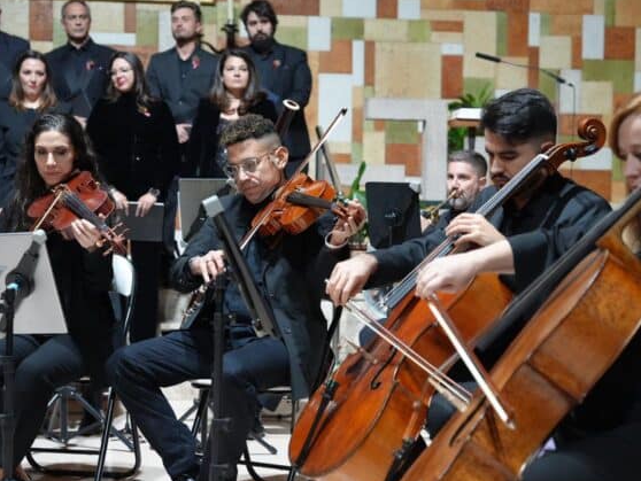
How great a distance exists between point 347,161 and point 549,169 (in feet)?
15.7

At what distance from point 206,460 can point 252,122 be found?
3.29 ft

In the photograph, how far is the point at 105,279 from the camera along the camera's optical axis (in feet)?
10.7

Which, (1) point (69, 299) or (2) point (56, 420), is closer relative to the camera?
(1) point (69, 299)

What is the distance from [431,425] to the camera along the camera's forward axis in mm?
2405

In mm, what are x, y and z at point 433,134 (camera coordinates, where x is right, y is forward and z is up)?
(601, 5680, 561)

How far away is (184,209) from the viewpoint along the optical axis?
12.9 feet

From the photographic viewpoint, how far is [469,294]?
228 centimetres

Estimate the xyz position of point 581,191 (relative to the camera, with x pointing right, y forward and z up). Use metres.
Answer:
(0.59, 2.41, 0.11)

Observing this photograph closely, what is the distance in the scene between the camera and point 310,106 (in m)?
7.09

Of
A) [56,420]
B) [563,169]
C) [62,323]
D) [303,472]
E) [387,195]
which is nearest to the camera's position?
[303,472]

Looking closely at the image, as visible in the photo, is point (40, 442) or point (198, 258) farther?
point (40, 442)

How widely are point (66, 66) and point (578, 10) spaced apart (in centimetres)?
351

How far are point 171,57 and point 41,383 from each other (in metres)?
3.09

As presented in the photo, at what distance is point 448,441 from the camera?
5.84ft

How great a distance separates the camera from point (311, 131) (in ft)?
23.2

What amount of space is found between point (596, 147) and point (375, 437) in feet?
2.60

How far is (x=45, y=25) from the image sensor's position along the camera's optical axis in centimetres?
682

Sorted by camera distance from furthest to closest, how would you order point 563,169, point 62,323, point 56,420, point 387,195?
point 563,169
point 56,420
point 387,195
point 62,323

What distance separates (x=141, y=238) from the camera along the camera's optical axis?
3912 millimetres

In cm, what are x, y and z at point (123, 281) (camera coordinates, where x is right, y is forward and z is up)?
(-63, 340, -13)

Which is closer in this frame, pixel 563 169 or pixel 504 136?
pixel 504 136

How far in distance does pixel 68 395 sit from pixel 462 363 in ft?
6.62
